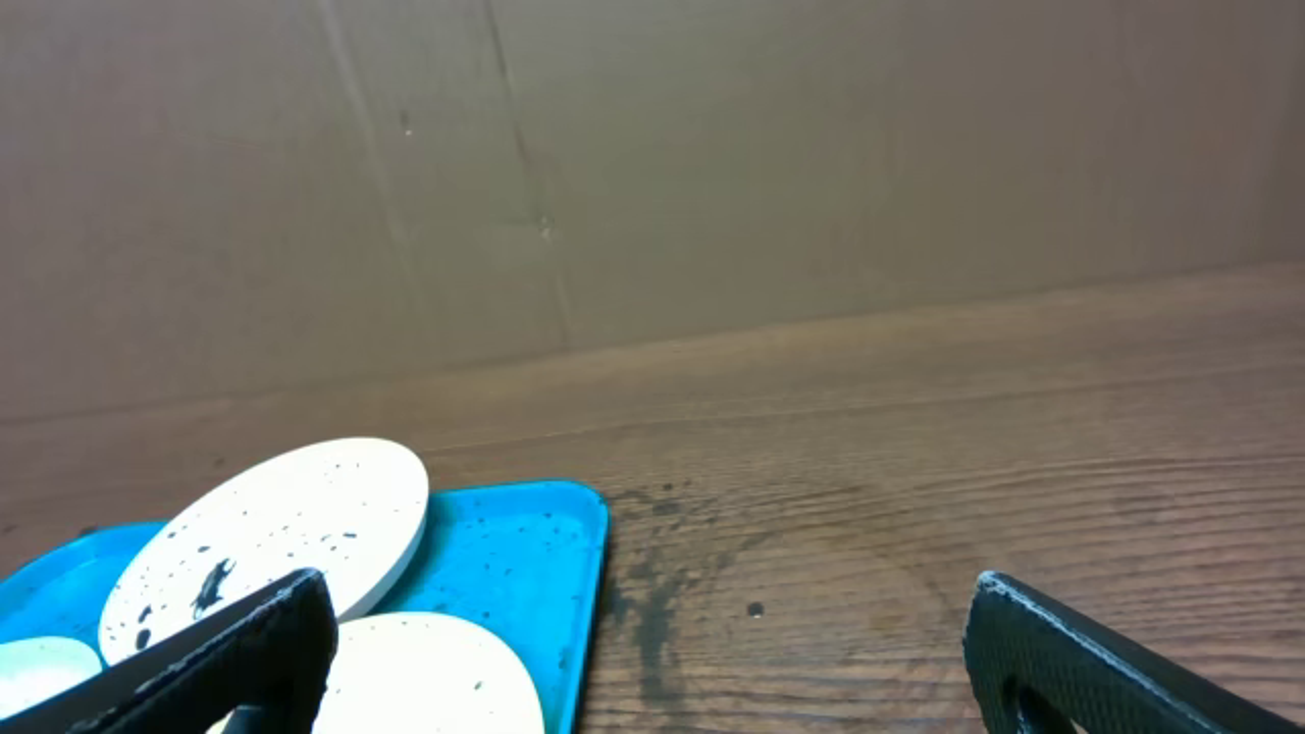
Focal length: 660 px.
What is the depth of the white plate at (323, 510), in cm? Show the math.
True size ≈ 18.8 cm
Edges: (125, 571), (425, 513)
Size in the image = sqrt((425 - 125)^2 + (571 - 513)^2) = 306 px
Depth = focal length * true size / size in the image = 660 * 18.8 / 306 = 40.5 cm
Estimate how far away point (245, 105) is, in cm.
58.5
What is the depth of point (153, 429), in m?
0.675
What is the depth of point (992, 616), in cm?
8.8
